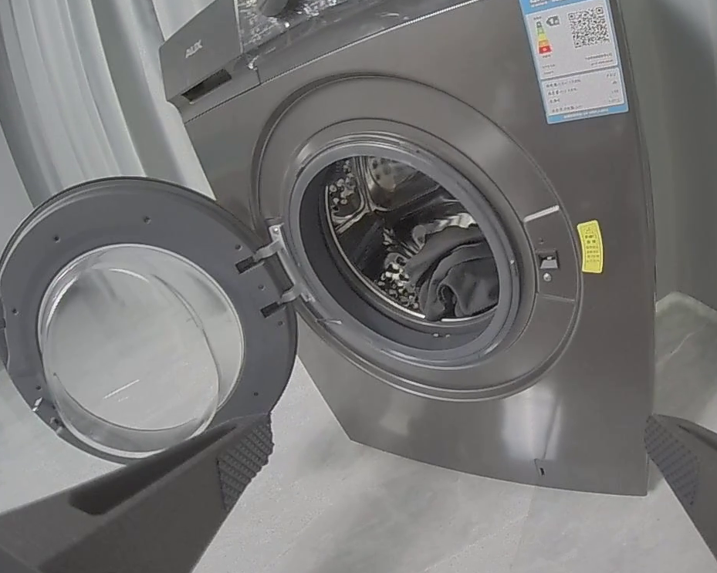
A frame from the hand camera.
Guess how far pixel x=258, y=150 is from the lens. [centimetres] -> 50.8 centimetres
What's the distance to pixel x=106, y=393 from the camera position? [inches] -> 22.7 inches
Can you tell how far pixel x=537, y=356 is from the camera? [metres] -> 0.446 metres
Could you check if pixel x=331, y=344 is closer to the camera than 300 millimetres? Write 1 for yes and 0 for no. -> 0
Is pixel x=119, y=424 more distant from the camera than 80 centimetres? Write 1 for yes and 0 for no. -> 0
